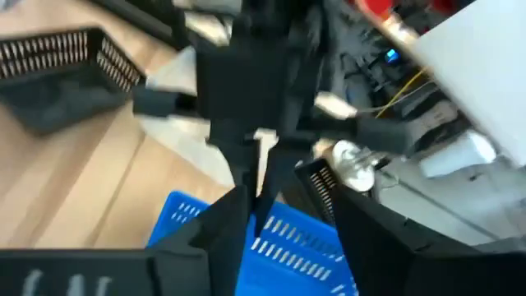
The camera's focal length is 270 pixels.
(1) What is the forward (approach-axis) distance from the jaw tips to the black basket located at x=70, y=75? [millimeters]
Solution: ~278 mm
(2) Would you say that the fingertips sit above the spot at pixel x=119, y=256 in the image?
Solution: Yes
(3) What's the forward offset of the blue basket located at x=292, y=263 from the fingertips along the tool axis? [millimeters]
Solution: ~92 mm
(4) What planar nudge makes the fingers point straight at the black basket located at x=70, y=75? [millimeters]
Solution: Left by 278 mm; up by 24 mm
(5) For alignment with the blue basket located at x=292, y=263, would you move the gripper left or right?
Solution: Right
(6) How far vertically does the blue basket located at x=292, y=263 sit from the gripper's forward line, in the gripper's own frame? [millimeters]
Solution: Down by 125 mm
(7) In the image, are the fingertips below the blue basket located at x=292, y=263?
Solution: No
